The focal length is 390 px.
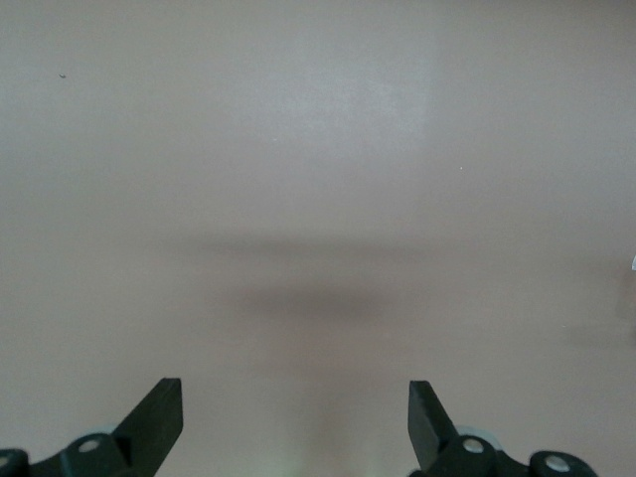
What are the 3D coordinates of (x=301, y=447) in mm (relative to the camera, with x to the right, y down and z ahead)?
(-34, 352, 659)

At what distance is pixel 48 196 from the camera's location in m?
0.581

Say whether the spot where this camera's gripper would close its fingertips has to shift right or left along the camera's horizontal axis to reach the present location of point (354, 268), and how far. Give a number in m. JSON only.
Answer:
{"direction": "right", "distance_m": 0.061}

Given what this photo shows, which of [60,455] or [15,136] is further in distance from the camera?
[15,136]

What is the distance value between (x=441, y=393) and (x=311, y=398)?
21.6 cm

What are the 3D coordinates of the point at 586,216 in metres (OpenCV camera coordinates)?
(0.400, -0.040, 0.574)

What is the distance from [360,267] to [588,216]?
0.352 meters

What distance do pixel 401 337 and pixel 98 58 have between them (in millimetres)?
612

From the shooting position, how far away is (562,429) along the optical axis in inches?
25.37

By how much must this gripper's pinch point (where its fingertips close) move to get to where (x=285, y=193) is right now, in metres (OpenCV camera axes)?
(-0.042, -0.136, 0.411)

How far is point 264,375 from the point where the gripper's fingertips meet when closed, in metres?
0.501

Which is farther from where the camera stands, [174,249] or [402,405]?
[402,405]

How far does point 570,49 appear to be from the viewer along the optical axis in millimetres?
530

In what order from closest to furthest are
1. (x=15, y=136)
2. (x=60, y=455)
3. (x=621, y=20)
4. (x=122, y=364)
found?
(x=60, y=455) < (x=621, y=20) < (x=15, y=136) < (x=122, y=364)

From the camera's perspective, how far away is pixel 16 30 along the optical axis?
53.6 centimetres

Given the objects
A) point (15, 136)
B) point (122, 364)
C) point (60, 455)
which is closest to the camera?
point (60, 455)

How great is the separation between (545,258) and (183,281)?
0.562 m

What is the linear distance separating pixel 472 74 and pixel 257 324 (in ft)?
1.608

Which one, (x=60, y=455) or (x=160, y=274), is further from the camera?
(x=160, y=274)

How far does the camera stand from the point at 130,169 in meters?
0.572

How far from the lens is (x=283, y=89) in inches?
21.52

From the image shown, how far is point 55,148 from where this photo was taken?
567mm

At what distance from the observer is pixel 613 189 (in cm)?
56.6

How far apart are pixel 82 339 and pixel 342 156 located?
512 millimetres

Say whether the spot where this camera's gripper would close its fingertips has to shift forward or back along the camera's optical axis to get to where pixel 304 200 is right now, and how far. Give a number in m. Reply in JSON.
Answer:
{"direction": "forward", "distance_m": 0.412}

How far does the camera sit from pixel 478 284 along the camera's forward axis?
598 millimetres

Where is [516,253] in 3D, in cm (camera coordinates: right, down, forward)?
(29.9, 1.7, 58.7)
